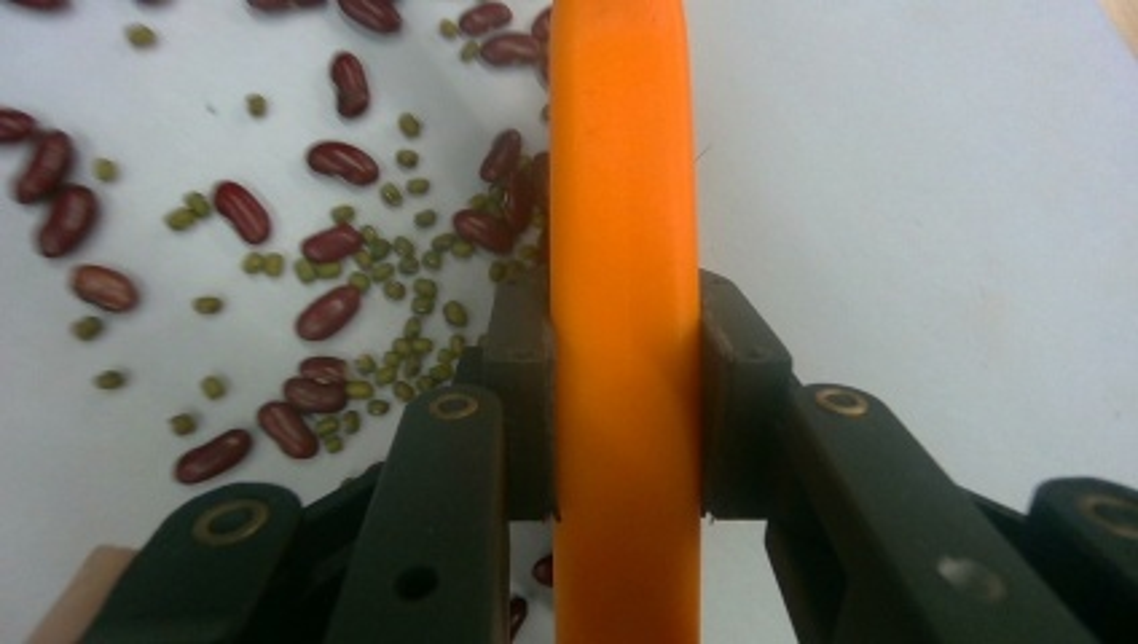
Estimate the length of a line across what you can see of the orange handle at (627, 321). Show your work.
True size ≈ 1.8 cm
Edge pixels: (554, 323), (696, 320)
Size in the image = √((696 − 554)² + (323 − 320)²) = 142 px
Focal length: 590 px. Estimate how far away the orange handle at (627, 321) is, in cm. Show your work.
Distance = focal length × true size / size in the image = 590 × 1.8 / 142 = 7.5 cm
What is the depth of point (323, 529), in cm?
6.2
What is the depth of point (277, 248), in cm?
13.6
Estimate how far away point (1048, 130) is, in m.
0.22
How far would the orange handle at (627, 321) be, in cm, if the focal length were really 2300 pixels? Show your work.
Distance = focal length × true size / size in the image = 2300 × 1.8 / 142 = 29.2 cm
